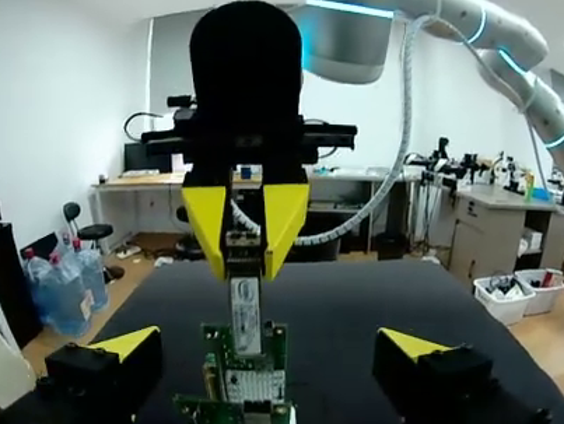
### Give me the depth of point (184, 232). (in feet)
I'd say 10.5 feet.

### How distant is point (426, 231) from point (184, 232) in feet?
~8.3 feet

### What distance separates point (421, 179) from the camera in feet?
7.8 feet from the camera.

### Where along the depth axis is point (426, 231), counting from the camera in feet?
It's roughly 8.1 feet from the lens.

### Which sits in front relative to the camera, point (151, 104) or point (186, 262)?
Point (186, 262), it seems.

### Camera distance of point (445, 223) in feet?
Somewhere near 6.9 feet.

